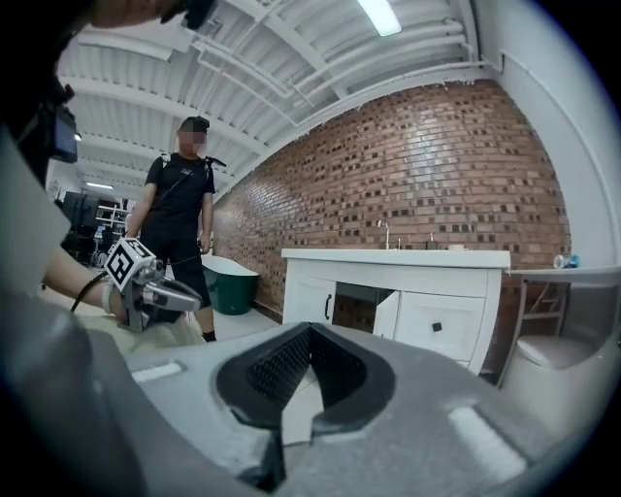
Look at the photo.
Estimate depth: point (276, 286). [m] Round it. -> about 1.66 m
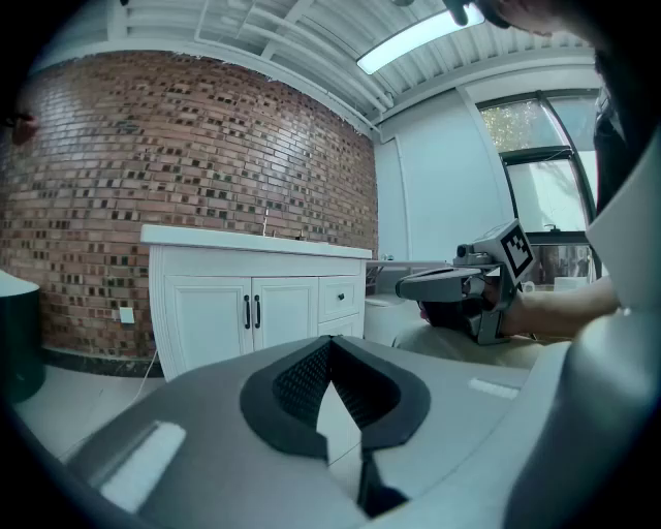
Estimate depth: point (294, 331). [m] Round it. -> about 0.62 m
